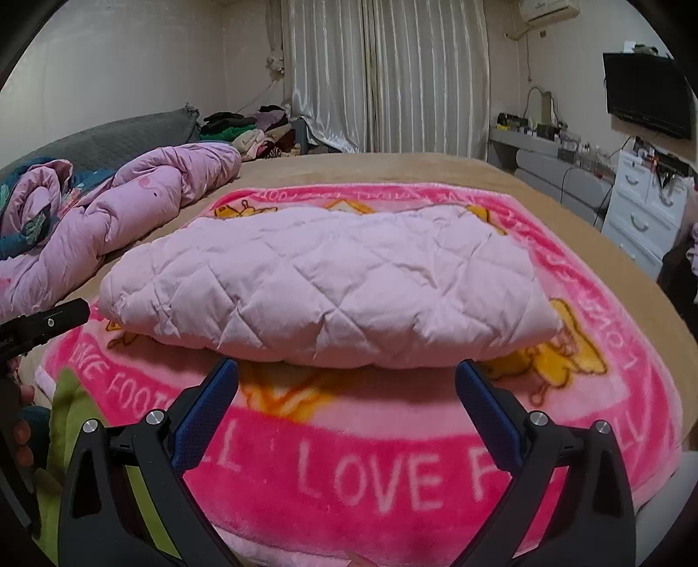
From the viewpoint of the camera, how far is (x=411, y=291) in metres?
0.239

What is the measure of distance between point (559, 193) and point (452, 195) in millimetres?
1364

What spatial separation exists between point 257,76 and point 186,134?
1.341 meters

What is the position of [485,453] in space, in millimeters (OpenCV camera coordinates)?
(123, 148, 180)

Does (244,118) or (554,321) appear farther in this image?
(244,118)

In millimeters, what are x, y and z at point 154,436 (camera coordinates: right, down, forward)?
(-57, 44, 54)

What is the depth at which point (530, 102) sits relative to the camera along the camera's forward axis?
194.3 centimetres

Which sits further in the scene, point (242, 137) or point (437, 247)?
point (242, 137)

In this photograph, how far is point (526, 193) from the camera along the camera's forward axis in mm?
838

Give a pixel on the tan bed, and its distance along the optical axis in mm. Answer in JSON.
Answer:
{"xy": [436, 170], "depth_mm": 1119}

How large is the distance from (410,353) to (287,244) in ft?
0.583

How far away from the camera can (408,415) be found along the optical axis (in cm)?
22.5

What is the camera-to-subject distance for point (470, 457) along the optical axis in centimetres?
18.1

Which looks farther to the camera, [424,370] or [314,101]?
[314,101]

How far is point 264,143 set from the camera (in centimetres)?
193.6

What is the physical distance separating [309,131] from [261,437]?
9.599 ft

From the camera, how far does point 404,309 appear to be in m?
0.223

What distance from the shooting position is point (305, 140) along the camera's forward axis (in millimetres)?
2511
